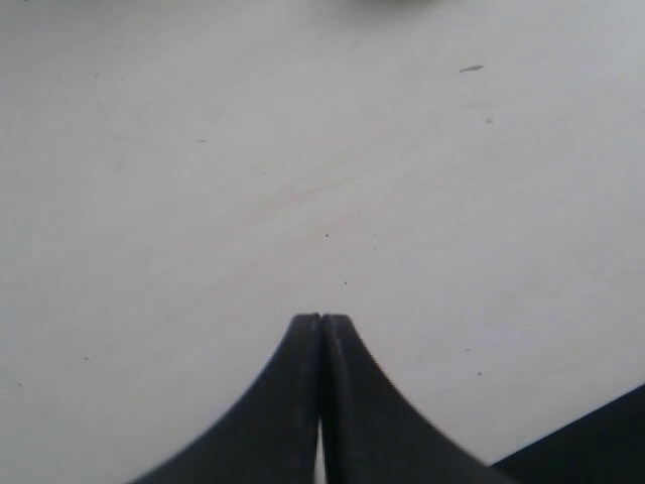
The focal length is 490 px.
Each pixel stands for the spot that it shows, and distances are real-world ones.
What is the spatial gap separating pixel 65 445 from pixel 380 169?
0.25 meters

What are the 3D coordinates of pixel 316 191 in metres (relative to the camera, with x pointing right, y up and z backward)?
(-0.002, 0.017, -0.294)

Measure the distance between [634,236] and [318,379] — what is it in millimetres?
276

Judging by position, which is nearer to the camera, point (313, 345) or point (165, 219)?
point (313, 345)

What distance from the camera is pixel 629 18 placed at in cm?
29.6

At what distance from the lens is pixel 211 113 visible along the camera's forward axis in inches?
11.47

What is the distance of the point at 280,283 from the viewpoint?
0.29 meters

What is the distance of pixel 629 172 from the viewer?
11.75 inches

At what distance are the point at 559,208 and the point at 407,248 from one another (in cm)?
9.4

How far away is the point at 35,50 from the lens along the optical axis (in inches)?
11.34

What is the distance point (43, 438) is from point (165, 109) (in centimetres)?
20.5

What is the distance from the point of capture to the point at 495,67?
0.29m

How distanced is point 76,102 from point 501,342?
11.28 inches

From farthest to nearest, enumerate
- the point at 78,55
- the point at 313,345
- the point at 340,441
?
the point at 78,55, the point at 313,345, the point at 340,441

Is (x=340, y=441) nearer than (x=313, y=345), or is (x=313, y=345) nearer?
(x=340, y=441)

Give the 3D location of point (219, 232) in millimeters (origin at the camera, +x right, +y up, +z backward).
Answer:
(-60, -8, -293)

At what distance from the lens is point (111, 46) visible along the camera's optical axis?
0.949ft

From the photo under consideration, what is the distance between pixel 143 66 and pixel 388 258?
0.18 metres

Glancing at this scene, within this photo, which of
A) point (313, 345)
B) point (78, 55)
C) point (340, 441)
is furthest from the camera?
point (78, 55)

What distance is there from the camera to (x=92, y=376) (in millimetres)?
293

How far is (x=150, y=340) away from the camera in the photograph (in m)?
0.29

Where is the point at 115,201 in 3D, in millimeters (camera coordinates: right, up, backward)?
(-120, 11, -291)

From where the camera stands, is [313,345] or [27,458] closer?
[313,345]
